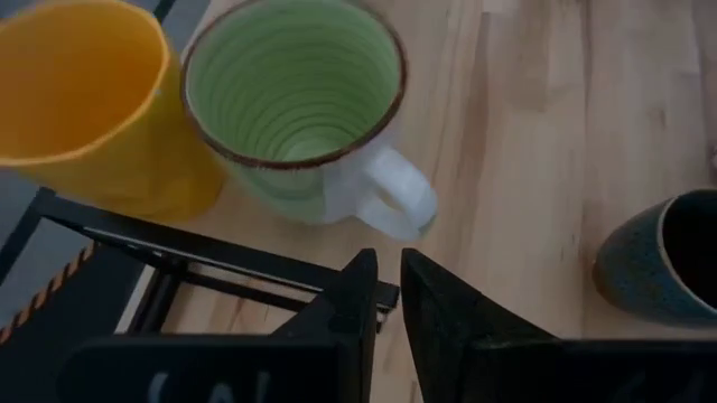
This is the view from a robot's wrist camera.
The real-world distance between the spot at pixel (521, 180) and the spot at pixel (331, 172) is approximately 32.6 cm.
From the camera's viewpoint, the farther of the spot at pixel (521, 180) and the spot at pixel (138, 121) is the spot at pixel (521, 180).
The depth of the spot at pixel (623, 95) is 43.8 cm.
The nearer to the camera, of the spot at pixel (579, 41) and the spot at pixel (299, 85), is the spot at pixel (299, 85).
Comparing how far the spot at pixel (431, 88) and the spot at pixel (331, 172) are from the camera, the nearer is the spot at pixel (331, 172).
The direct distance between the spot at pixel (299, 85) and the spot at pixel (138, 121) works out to 6.9 cm.
